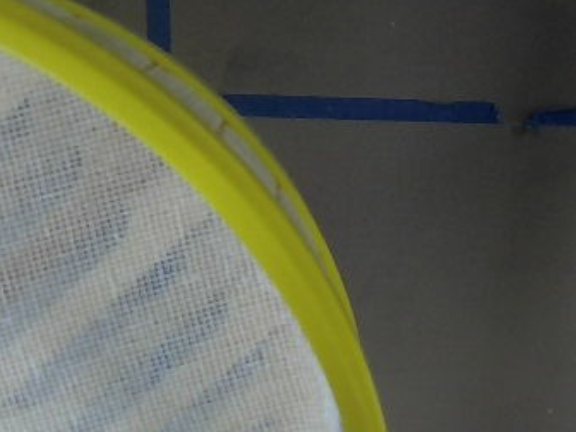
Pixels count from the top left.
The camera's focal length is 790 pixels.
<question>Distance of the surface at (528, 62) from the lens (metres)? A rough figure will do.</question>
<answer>0.35 metres.</answer>
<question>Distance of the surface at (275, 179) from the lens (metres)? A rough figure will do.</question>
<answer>0.15 metres.</answer>
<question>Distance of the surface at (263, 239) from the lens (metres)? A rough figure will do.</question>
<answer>0.13 metres.</answer>
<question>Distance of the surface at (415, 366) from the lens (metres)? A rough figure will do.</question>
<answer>0.39 metres.</answer>
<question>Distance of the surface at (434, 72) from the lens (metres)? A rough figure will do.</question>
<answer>0.35 metres.</answer>
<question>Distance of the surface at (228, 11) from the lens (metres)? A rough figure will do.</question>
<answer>0.34 metres.</answer>
